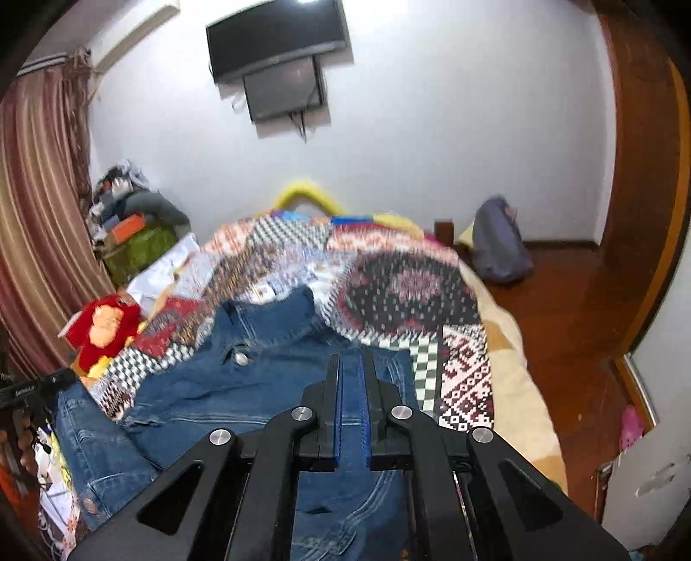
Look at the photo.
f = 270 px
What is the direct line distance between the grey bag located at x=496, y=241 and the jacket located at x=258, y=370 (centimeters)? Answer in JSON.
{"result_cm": 136}
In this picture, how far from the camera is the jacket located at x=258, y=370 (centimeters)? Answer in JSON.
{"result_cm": 35}
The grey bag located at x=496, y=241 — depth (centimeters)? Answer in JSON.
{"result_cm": 126}
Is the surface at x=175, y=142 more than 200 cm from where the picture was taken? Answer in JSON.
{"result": false}
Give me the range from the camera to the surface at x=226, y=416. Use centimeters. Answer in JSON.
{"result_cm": 29}
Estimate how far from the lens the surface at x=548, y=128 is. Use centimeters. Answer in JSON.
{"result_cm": 103}
